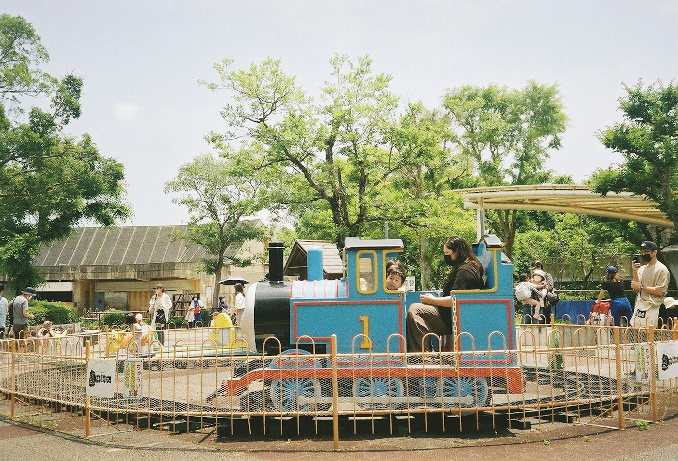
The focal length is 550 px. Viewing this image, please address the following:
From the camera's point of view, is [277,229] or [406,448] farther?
[277,229]

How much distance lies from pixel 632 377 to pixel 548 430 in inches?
64.5

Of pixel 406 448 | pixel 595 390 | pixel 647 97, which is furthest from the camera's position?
pixel 647 97

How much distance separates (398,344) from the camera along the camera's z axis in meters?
6.87

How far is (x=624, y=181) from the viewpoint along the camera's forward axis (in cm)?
1681

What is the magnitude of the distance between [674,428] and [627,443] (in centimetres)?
93

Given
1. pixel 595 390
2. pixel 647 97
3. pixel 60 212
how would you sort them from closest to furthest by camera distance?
pixel 595 390, pixel 647 97, pixel 60 212

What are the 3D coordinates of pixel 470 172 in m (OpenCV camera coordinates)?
(8.16, -3.61, 34.16)

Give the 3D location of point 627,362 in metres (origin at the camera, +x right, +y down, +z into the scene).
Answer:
(3.44, 1.57, 6.54)

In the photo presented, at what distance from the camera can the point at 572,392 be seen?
6855 mm

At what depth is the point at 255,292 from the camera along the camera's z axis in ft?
24.3

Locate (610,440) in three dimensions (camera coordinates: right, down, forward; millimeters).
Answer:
(2815, 2181, 5688)

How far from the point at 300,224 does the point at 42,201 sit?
36.1 feet

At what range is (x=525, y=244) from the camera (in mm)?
33844

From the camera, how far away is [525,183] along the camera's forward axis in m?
32.8

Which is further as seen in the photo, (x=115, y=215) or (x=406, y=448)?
(x=115, y=215)

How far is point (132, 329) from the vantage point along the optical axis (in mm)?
13695

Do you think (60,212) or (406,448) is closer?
(406,448)

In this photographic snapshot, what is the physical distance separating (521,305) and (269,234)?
1429 cm

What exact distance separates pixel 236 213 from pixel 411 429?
2632 cm

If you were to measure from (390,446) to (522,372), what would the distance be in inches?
73.0

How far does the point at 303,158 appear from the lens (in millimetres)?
21344

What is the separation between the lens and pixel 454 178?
33.3 meters
